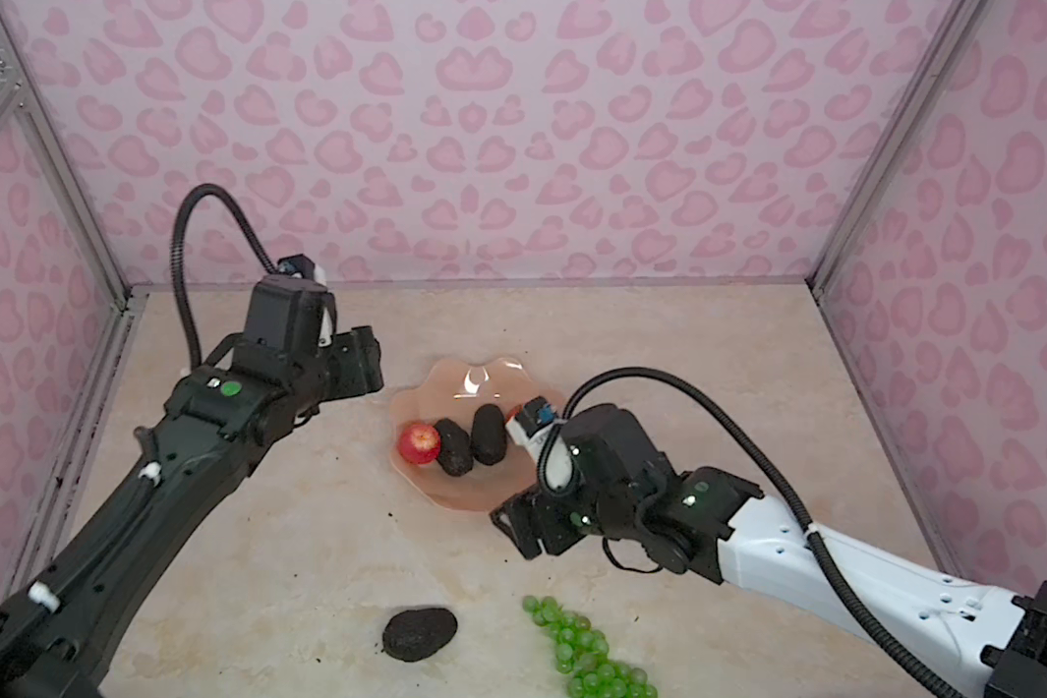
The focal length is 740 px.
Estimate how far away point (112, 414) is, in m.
1.084
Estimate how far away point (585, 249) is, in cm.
121.7
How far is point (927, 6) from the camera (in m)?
0.917
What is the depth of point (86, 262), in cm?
118.3
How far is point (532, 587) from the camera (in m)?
0.906
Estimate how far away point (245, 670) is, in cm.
84.9
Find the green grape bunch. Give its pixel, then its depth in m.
(620, 697), 0.786 m
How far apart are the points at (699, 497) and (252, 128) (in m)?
0.782
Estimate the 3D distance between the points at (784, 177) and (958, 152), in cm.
21.7
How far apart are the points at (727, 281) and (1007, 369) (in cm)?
43.8
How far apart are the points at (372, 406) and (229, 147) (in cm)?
42.9
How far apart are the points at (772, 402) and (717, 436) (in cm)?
52.8
